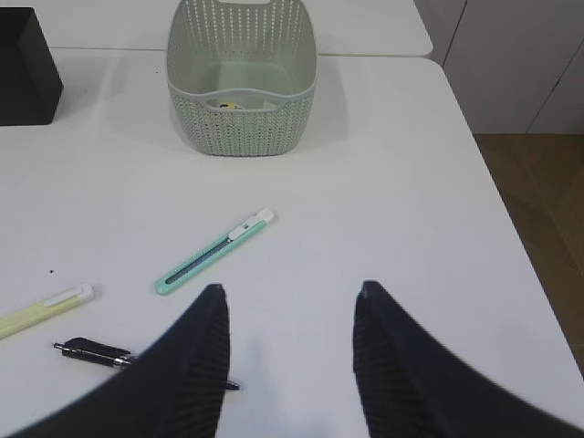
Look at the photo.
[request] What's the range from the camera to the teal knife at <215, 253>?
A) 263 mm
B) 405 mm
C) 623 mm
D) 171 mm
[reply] B
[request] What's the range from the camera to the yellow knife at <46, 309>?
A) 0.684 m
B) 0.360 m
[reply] B
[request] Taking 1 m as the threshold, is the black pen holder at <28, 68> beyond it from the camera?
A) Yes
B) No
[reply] B
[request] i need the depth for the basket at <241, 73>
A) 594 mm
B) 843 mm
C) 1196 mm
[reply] A
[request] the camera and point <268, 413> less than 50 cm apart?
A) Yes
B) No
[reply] A
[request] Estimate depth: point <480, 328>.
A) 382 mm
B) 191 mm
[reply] A
